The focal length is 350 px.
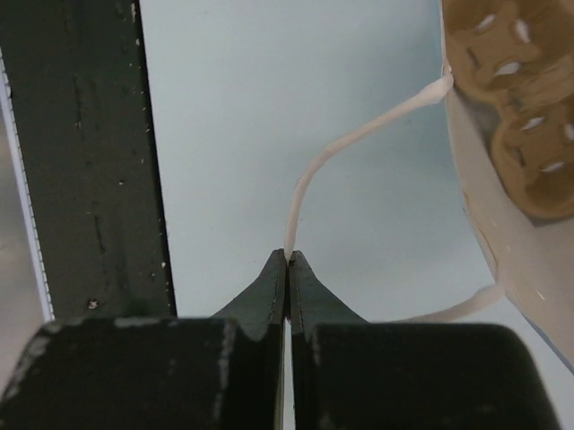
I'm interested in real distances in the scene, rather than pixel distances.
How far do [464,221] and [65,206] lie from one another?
40.3 cm

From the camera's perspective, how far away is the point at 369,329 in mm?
34

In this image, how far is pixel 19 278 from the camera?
0.350 m

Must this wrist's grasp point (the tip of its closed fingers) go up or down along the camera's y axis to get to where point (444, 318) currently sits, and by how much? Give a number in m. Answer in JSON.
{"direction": "down", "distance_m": 0.105}

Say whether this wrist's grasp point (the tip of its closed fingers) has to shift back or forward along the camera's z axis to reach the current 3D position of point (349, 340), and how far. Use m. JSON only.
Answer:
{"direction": "back", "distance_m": 0.116}

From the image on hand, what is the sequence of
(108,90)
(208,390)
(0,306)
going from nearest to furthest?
1. (208,390)
2. (108,90)
3. (0,306)

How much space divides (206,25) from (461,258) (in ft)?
1.139

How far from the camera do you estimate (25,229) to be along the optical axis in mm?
341

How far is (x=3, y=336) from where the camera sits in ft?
1.183

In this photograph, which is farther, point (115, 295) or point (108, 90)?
point (115, 295)

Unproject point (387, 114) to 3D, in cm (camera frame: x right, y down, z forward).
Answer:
(9.4, -9.4, 34.5)

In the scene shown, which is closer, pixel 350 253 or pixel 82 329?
pixel 82 329

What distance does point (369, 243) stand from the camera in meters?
0.368

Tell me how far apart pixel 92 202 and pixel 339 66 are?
0.270 meters

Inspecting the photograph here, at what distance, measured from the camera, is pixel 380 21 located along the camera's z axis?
329 mm

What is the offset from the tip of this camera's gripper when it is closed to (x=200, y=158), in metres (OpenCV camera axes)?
(-0.086, -0.068, 0.192)

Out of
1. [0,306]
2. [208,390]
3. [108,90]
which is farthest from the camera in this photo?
[0,306]

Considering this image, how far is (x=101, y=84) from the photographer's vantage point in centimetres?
32.1

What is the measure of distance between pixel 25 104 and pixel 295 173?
0.257 metres

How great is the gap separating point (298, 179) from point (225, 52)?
13.6cm

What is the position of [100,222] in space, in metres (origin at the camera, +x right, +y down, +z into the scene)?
(-0.187, 0.012, 0.342)

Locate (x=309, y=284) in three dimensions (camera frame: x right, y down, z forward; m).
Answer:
(0.006, 0.022, 0.103)

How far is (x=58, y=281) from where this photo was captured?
34.9cm

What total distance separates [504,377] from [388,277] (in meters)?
0.360

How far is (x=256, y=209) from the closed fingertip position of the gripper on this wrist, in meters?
0.208

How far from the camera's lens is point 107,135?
1.079 ft
